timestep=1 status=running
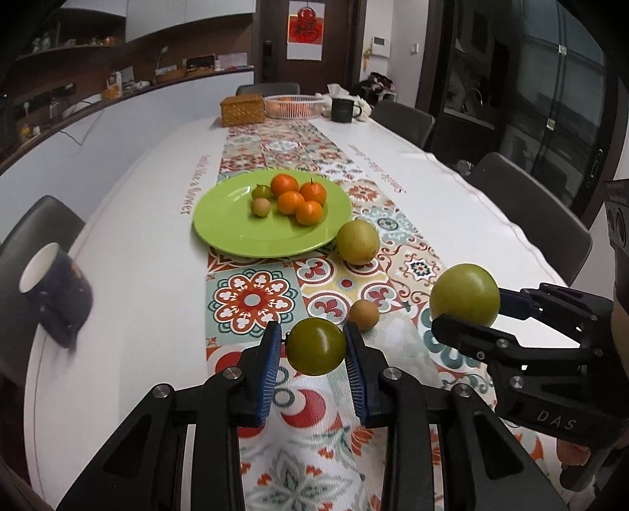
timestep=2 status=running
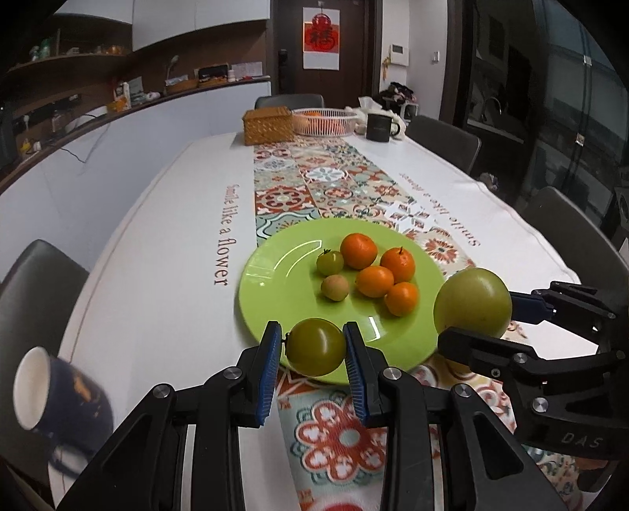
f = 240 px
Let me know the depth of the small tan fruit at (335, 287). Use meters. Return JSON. {"result_m": 0.231}
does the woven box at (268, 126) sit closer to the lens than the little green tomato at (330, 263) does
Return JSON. {"result": false}
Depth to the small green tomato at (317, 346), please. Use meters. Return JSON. {"result_m": 0.102}
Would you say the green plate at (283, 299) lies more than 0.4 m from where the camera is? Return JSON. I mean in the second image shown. {"result": false}
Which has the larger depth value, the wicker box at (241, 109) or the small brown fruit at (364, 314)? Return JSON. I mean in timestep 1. {"result": "wicker box"}
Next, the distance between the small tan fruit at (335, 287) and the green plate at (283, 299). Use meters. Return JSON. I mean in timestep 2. {"result_m": 0.053}
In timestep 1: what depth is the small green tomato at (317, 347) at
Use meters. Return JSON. {"result_m": 0.104}
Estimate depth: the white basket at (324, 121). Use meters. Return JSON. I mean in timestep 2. {"result_m": 0.690}
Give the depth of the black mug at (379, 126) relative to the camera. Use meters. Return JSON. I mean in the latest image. {"result_m": 0.689}
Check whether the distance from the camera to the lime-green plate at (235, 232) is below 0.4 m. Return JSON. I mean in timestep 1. {"result": true}
